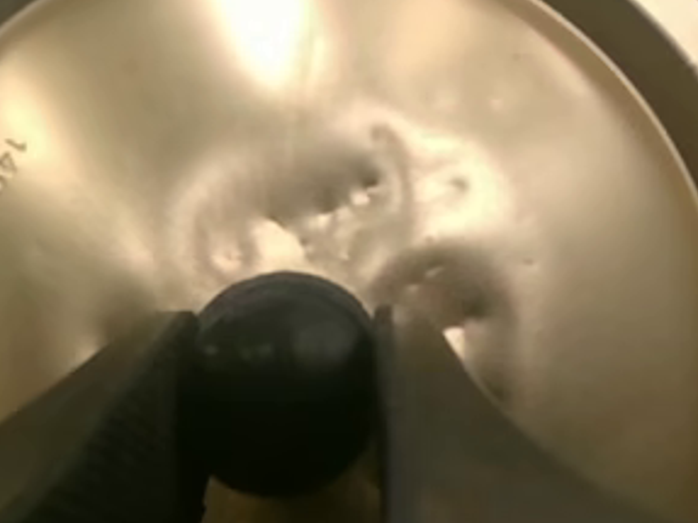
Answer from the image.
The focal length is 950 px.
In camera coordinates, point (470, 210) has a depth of 14.4 cm.
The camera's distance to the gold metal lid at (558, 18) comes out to 14.5 cm.
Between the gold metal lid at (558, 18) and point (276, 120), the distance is 4.7 cm.
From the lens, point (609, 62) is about 14.4 cm away.
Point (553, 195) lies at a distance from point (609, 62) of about 2.3 cm.
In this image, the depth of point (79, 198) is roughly 14.3 cm.
